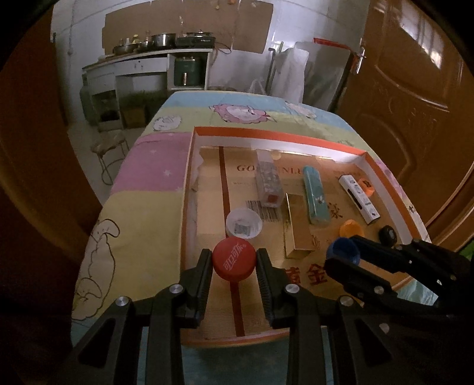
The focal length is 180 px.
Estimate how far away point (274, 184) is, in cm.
17.3
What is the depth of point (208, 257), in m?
0.110
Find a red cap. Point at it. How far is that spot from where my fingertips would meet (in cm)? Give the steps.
Where the fingertips would meet: at (234, 254), depth: about 13.1 cm
Red cap: at (234, 257), depth: about 11.4 cm
Forward = object depth - fingertip depth = 11.4 - 13.1 = -1.7 cm
Right of the fingertips: about 0.0 cm
Down from the fingertips: about -0.3 cm
Total distance = sqrt(forward^2 + right^2 + down^2) = sqrt((-1.7)^2 + 0.0^2 + (-0.3)^2) = 1.7 cm
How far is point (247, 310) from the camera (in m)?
0.121
